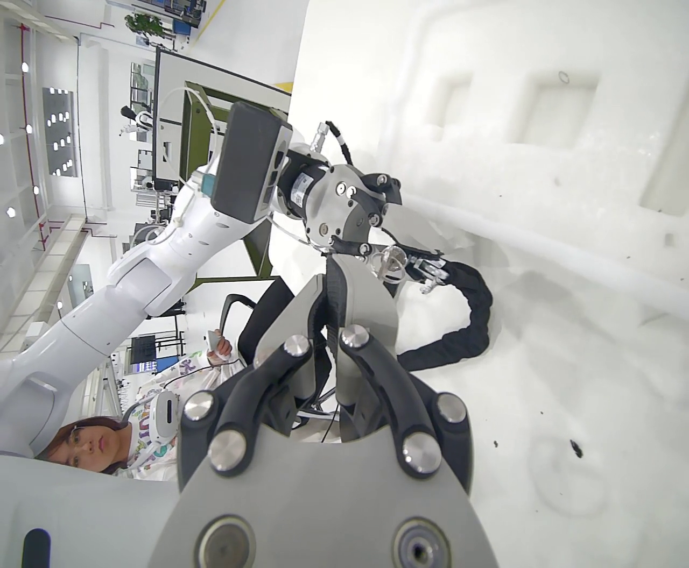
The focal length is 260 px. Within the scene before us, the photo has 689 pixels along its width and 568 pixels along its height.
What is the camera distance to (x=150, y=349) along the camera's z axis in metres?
5.047

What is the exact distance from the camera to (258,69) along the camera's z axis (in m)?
2.346

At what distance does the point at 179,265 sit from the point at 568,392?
47.8 cm

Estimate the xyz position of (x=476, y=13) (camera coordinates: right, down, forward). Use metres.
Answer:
(0.123, -0.226, 0.199)

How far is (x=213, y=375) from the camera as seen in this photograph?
0.904m

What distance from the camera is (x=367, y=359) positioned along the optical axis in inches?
3.09

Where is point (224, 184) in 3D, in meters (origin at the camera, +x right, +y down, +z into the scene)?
(-0.068, -0.055, 0.157)

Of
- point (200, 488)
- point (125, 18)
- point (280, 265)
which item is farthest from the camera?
point (125, 18)

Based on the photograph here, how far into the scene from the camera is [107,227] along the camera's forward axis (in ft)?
18.109

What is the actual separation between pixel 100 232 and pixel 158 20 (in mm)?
4325

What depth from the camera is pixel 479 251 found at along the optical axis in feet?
0.826

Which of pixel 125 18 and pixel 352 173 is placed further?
pixel 125 18

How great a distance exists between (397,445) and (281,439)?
0.027 metres

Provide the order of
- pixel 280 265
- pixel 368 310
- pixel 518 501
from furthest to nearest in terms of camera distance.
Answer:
pixel 280 265
pixel 518 501
pixel 368 310

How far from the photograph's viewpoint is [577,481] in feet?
0.625

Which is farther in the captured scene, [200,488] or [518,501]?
[518,501]

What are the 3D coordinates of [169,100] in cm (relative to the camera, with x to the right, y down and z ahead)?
(-98.4, -104.2, 146.9)

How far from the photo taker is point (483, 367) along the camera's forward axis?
10.12 inches

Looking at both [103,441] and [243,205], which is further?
[103,441]

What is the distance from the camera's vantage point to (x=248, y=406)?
0.067 metres

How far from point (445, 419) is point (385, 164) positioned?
0.294 m

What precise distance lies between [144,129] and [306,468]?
6334mm

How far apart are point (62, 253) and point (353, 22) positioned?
6979 millimetres
